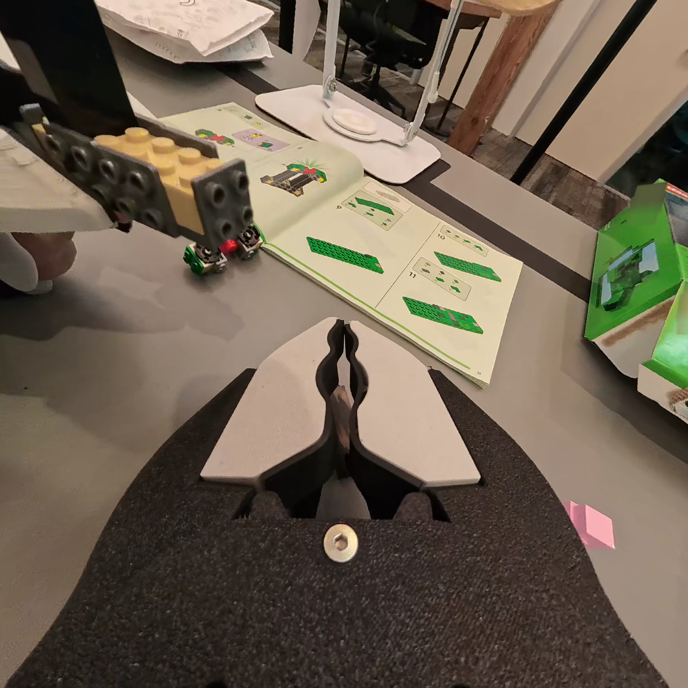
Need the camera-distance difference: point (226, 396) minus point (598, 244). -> -291 mm
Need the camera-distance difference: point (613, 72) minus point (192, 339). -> 2172 mm
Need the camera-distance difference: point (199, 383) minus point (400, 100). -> -2477 mm
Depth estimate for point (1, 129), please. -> 62 mm
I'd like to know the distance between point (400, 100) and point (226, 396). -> 3438 mm
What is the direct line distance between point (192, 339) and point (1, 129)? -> 119 mm
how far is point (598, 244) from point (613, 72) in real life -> 3411 mm
